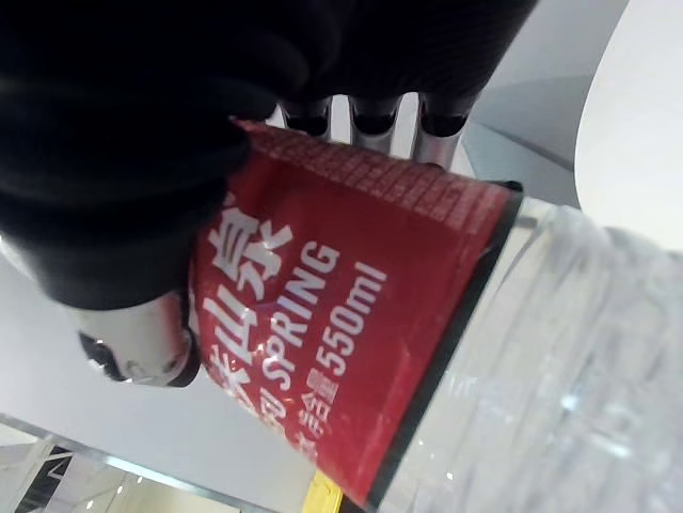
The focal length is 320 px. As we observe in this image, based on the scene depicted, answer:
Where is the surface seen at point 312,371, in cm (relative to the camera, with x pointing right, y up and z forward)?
(-0.4, -2.1, 6.8)

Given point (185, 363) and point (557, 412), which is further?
point (185, 363)

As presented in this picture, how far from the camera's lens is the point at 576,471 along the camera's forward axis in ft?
0.175

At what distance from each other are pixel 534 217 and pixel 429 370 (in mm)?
36

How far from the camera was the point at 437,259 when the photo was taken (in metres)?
0.063

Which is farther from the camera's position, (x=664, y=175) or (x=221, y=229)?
(x=664, y=175)

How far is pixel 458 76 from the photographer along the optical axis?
66 millimetres

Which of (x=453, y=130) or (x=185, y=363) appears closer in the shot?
(x=185, y=363)

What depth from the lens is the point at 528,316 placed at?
5.9 centimetres

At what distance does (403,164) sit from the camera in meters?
0.079

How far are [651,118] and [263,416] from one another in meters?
0.362

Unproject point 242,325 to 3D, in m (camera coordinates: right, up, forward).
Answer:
(-0.019, -0.012, 0.073)

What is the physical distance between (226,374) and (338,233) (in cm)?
4.5

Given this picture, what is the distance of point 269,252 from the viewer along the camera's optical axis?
70mm

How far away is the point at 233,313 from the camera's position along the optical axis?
7.3 centimetres

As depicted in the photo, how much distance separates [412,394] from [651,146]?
1.049ft

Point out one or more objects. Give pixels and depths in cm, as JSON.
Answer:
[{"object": "red label", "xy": [344, 322], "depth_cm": 6.6}]

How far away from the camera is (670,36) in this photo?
0.844 feet
